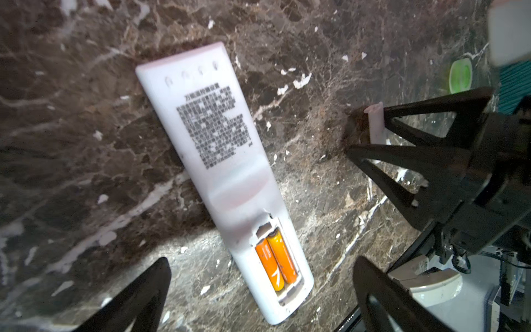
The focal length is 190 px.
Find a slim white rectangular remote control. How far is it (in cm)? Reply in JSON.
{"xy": [189, 82], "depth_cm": 9.8}
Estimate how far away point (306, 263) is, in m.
0.15
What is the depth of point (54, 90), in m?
0.09
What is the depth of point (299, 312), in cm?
17.8
